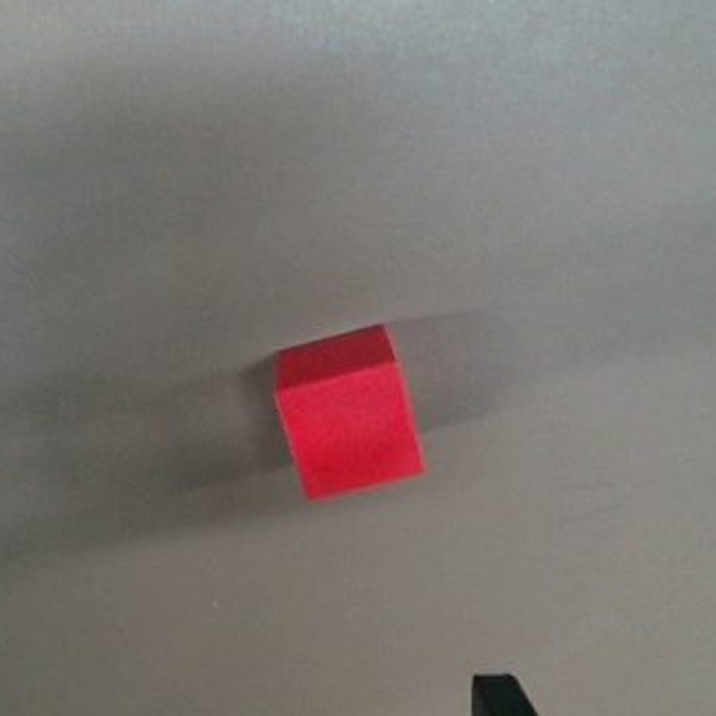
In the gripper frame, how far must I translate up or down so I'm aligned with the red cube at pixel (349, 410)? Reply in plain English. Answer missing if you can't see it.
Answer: Shift 42mm up to line up.
